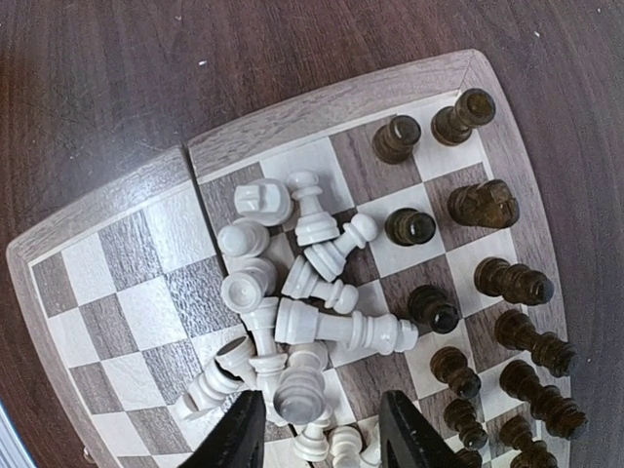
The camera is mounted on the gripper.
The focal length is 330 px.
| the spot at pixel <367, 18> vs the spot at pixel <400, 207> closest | the spot at pixel <400, 207> |
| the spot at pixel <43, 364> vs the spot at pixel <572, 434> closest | the spot at pixel <572, 434> |
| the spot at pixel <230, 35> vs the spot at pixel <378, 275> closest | the spot at pixel <378, 275> |
